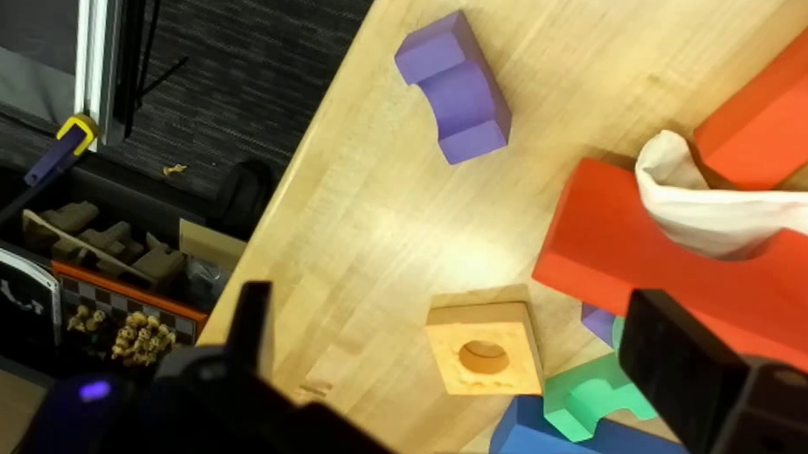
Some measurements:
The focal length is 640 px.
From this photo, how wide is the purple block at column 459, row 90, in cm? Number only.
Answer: 4.0
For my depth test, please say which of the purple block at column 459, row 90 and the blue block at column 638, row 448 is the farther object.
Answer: blue block
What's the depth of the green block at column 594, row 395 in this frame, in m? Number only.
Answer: 0.494
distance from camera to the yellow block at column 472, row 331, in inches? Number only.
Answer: 19.5
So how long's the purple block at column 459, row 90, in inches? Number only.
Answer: 3.2
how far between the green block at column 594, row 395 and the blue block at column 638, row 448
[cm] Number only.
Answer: 6.9
